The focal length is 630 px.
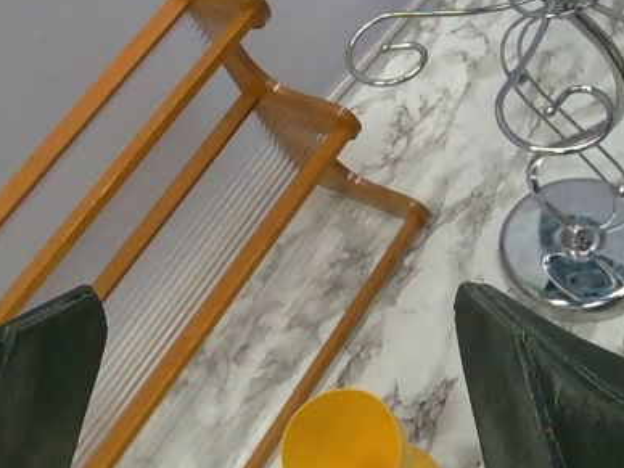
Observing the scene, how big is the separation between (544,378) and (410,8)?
33.36 inches

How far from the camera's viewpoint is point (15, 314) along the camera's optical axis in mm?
433

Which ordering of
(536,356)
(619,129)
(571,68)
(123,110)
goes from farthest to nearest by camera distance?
(571,68) → (619,129) → (123,110) → (536,356)

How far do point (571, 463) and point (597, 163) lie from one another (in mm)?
621

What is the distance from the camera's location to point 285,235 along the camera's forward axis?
2.449ft

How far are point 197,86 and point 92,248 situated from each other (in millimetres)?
234

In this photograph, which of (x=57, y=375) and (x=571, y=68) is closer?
(x=57, y=375)

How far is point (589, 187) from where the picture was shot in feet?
2.032

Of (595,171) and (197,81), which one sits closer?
(197,81)

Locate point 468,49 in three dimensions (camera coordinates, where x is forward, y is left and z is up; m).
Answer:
(0.786, -0.197, 0.232)

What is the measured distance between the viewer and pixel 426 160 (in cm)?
72.5

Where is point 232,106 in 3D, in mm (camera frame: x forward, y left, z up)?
(647, 82, 131)

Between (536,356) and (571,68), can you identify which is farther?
(571,68)

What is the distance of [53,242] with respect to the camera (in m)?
0.446

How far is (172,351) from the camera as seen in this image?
52.3 centimetres

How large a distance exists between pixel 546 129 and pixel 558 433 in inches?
25.52

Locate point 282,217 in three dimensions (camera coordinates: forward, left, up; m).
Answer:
(0.554, 0.026, 0.014)

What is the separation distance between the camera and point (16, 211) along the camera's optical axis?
0.512m

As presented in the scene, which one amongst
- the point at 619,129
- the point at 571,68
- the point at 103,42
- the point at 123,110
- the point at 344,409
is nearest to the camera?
the point at 344,409

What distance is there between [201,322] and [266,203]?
0.822 ft

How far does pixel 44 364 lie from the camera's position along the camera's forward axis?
11.4 cm

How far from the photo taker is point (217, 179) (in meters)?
0.736

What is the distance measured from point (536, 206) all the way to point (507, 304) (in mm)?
529
